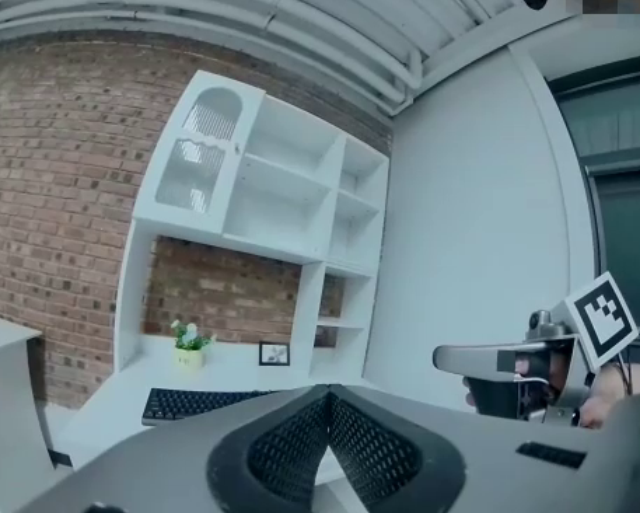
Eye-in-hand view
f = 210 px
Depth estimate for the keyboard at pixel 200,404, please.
Approximately 43 centimeters.
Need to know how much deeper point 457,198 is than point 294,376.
23 centimeters, approximately.
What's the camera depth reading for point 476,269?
Looks like 88 centimeters.
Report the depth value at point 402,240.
Point 402,240 sits about 134 centimeters away.
